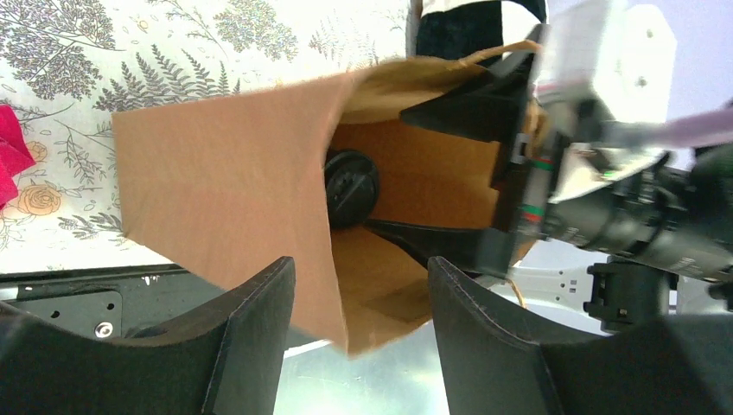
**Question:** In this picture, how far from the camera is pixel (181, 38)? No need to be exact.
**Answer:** about 40 cm

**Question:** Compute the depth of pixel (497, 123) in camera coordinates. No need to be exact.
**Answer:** about 26 cm

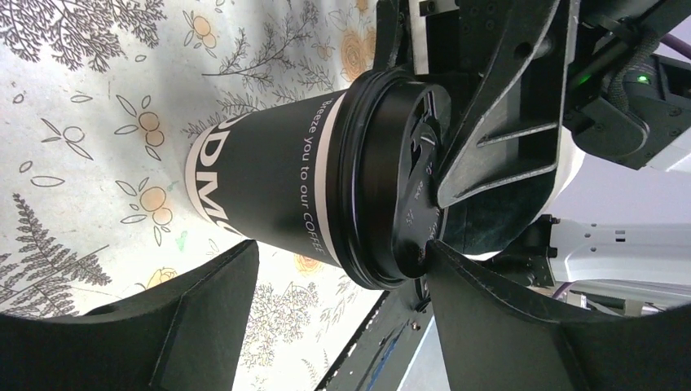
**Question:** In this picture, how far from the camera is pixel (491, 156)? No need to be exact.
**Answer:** about 17 cm

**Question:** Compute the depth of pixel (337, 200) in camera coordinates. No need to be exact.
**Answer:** about 11 cm

